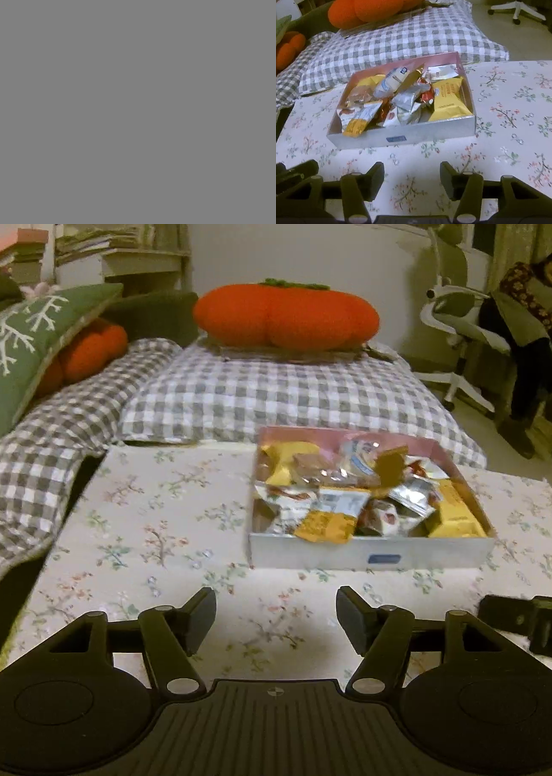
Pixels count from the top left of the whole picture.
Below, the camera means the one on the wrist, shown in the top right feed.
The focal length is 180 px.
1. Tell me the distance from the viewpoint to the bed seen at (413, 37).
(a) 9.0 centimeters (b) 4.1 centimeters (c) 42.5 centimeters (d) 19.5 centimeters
c
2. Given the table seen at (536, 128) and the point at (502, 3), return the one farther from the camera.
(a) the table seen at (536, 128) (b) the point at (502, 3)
b
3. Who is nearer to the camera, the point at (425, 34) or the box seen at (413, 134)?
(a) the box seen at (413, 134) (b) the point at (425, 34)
a
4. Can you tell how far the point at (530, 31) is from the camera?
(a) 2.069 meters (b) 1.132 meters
b
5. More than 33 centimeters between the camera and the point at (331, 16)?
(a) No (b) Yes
b
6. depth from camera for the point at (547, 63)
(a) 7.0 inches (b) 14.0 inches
b
